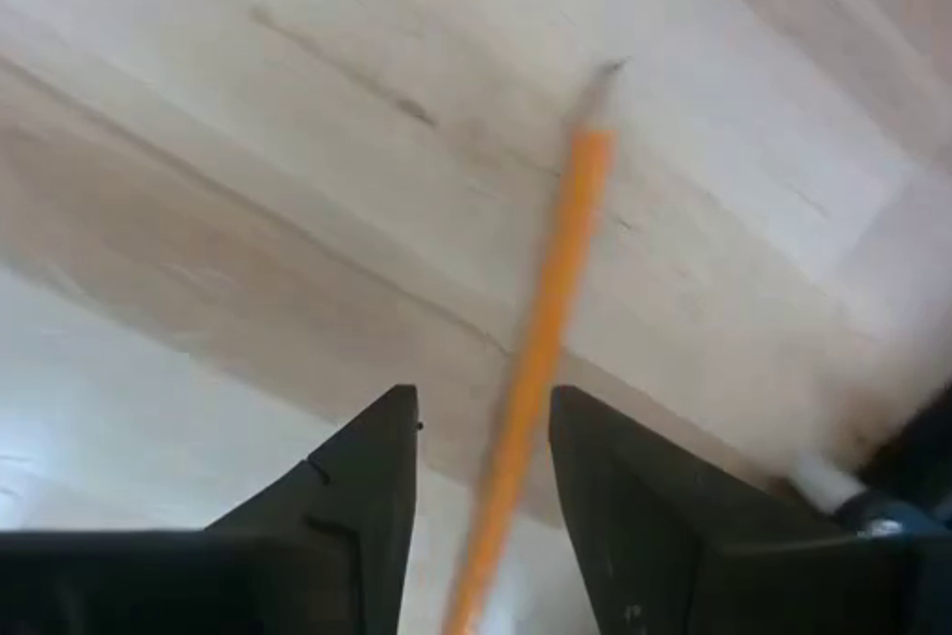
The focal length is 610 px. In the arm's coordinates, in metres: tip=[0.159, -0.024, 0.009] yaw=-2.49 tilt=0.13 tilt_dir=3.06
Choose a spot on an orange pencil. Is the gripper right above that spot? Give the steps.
Orange pencil: pixel (539, 368)
Where the gripper would land: (463, 341)
Offset right in the image ~ 0.018 m
Offset up in the image ~ -0.008 m
Image right, in the arm's axes = (cos(yaw), sin(yaw)) = (cos(-2.49), sin(-2.49)) = (-0.795, -0.606)
Image up, in the arm's axes = (-sin(yaw), cos(yaw)) = (0.606, -0.795)
Move = offset right * image right + offset up * image up = 0.018 * (-0.795, -0.606) + (-0.008) * (0.606, -0.795) = (-0.019, -0.005) m
Goal = tip + move = (0.159, -0.024) + (-0.019, -0.005) = (0.140, -0.029) m
Distance to move = sqrt((-0.019)**2 + (-0.005)**2) = 0.01965 m
Lined up (within 0.02 m)? 0.01965 < 0.02, so yes
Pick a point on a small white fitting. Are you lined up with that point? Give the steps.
Small white fitting: pixel (828, 478)
Where the gripper would land: (463, 341)
Offset right in the image ~ 0.097 m
Offset up in the image ~ -0.044 m
Image right, in the arm's axes = (cos(yaw), sin(yaw)) = (cos(-2.49), sin(-2.49)) = (-0.795, -0.606)
Image up, in the arm's axes = (-sin(yaw), cos(yaw)) = (0.606, -0.795)
Move = offset right * image right + offset up * image up = 0.097 * (-0.795, -0.606) + (-0.044) * (0.606, -0.795) = (-0.104, -0.024) m
Goal = tip + move = (0.159, -0.024) + (-0.104, -0.024) = (0.055, -0.048) m
Distance to move = sqrt((-0.104)**2 + (-0.024)**2) = 0.107 m
Lined up (within 0.02 m)? 0.107 >= 0.02, so no
